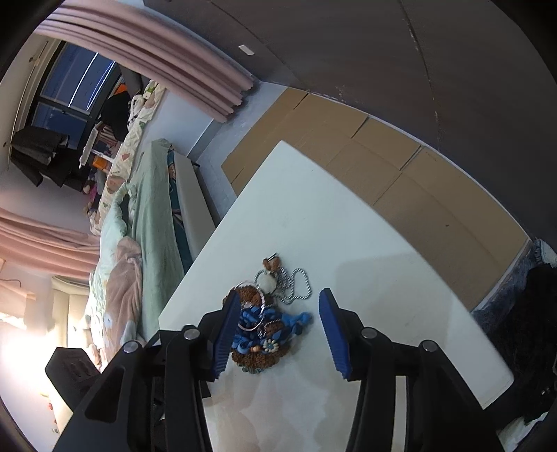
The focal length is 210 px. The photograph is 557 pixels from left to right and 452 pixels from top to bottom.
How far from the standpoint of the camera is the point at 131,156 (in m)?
1.31

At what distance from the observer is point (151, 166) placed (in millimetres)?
968

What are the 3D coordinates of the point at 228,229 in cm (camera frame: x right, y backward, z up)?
(-7.0, -30.1, 1.2)

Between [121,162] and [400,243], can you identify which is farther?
[121,162]

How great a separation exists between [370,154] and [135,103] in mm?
1758

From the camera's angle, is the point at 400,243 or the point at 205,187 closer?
the point at 400,243

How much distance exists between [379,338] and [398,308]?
0.299ft

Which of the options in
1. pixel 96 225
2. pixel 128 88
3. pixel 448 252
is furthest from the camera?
pixel 96 225

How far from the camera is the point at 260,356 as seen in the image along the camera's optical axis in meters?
0.19

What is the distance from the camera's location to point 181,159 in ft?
4.46

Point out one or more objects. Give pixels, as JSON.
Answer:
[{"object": "ball chain", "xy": [296, 285]}]

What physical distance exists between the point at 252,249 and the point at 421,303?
0.19 metres

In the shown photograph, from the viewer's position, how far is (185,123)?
138.9cm

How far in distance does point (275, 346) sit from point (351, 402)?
0.09m

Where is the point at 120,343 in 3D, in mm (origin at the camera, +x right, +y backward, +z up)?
(-440, -420, -293)

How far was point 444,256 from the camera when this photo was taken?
441 millimetres

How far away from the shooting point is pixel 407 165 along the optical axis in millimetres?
561

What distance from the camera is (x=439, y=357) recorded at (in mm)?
50
